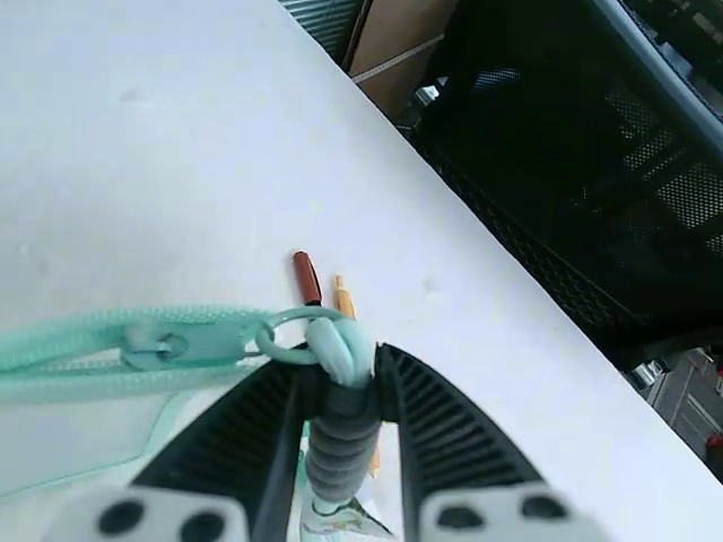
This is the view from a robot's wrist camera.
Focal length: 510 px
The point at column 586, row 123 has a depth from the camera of 48 cm.
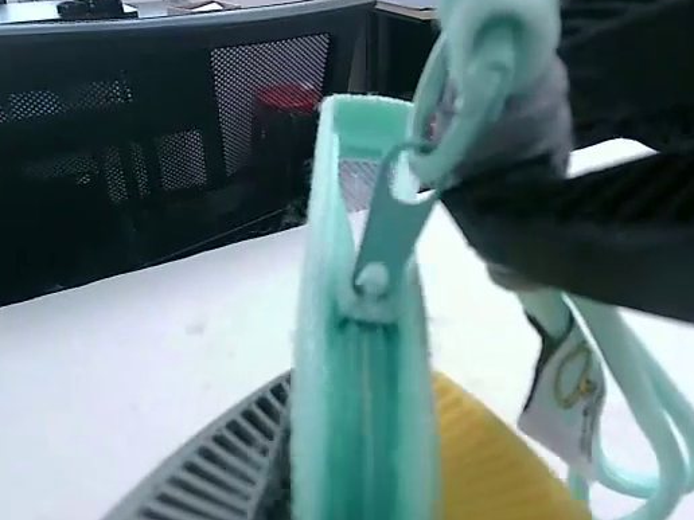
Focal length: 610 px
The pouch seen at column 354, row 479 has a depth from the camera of 9 cm.
